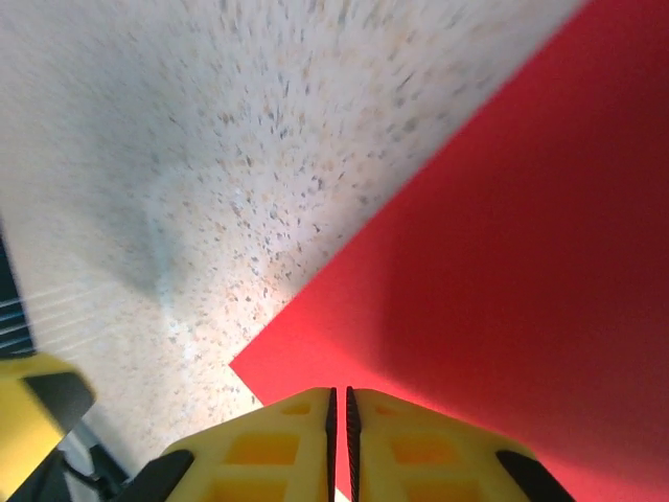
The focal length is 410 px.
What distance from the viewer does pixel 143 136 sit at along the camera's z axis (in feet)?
0.655

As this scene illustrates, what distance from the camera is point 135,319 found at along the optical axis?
27.0 centimetres

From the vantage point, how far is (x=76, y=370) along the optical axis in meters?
0.160

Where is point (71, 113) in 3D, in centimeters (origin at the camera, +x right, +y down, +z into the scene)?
(-16.4, -8.8, 25.1)

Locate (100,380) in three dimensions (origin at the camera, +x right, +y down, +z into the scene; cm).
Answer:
(-21.1, 11.2, 36.4)

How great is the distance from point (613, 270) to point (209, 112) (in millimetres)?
144

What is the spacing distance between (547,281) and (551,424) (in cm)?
3.8

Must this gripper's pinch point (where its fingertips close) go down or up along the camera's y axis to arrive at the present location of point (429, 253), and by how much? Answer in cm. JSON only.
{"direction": "up", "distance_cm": 3.5}

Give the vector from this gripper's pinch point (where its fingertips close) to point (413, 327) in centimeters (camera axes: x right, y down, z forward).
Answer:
(2.1, -1.3, 2.7)

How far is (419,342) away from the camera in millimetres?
119

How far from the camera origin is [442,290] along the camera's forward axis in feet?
0.368

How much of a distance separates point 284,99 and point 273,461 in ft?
0.351

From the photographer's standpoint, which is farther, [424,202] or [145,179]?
[145,179]

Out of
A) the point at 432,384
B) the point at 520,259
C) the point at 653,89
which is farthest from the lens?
the point at 432,384

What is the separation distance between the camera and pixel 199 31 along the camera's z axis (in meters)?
0.152

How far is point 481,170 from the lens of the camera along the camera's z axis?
97 millimetres

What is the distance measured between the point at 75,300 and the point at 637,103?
1.310ft

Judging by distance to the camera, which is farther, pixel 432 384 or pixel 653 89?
pixel 432 384

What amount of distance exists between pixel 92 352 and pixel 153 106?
26.7 centimetres

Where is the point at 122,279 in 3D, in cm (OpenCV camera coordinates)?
(-13.9, 1.6, 26.5)

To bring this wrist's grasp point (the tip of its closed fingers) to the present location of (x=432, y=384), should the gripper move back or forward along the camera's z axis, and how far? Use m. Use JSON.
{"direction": "forward", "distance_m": 0.026}

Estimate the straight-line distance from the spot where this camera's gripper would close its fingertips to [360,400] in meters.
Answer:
0.014

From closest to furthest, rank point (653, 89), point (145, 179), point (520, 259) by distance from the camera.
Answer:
point (653, 89)
point (520, 259)
point (145, 179)

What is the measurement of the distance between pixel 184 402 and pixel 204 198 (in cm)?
14.1

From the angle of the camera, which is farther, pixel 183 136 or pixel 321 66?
pixel 183 136

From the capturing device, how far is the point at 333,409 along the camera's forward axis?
0.082 metres

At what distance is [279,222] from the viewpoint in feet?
0.493
